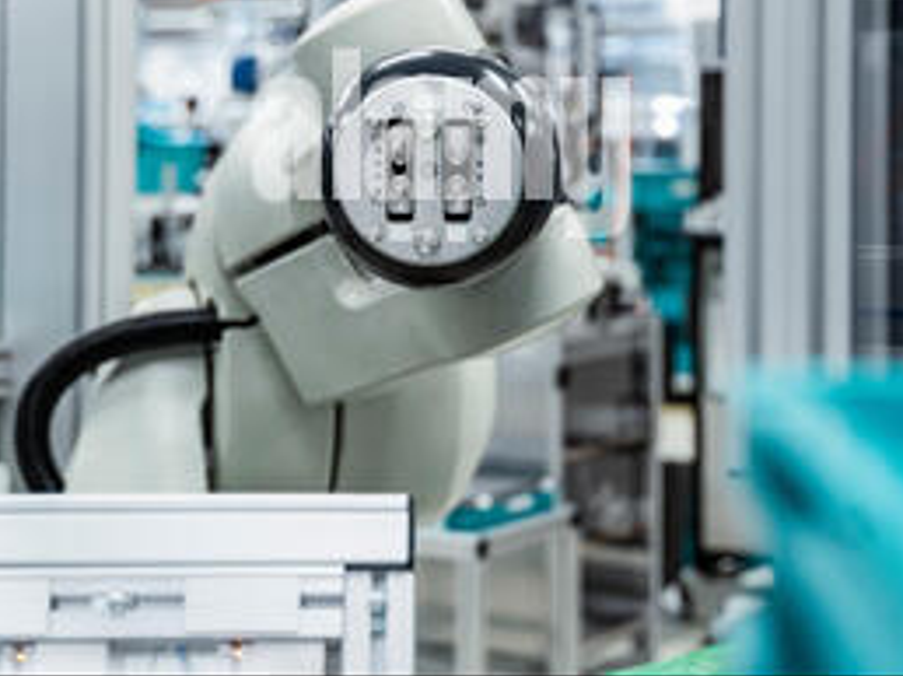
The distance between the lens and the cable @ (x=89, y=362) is 1.98 m.
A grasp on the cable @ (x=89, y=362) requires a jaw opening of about 0.03 m.
